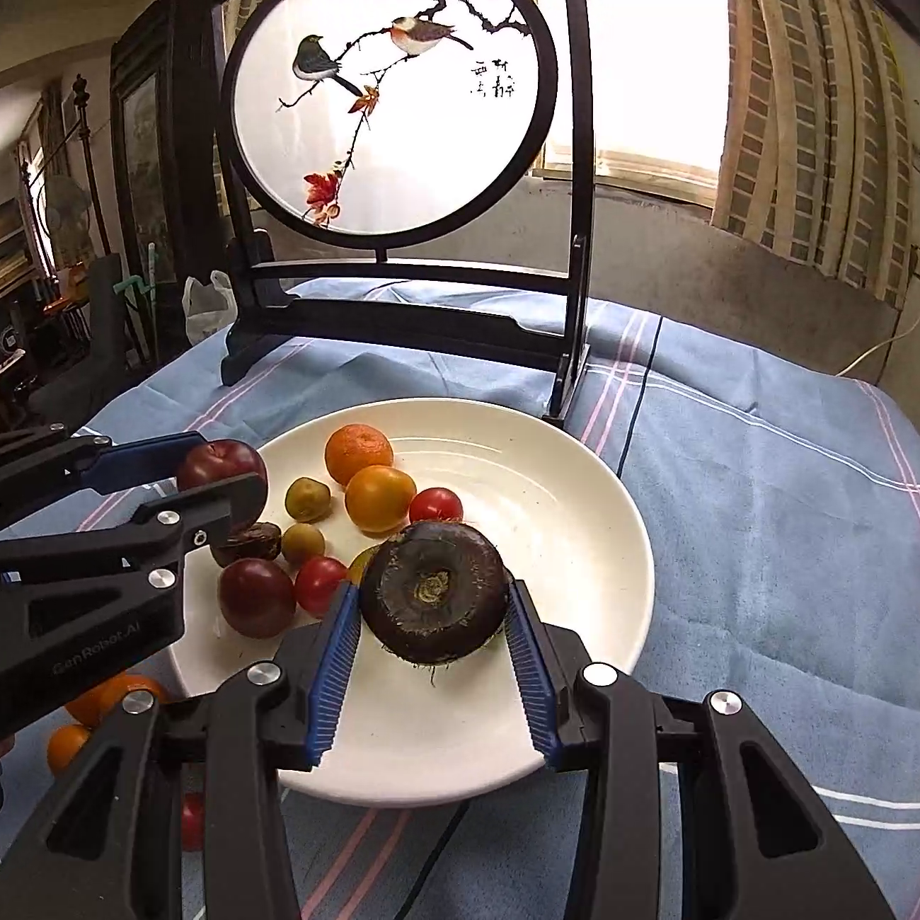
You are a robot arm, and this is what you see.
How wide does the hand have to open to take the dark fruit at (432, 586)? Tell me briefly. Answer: Just about 0.041 m.
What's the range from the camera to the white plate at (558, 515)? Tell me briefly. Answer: 0.247 m from the camera.
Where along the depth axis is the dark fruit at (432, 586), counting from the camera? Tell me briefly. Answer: 0.117 m, roughly.
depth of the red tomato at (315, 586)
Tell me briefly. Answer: Depth: 0.202 m.
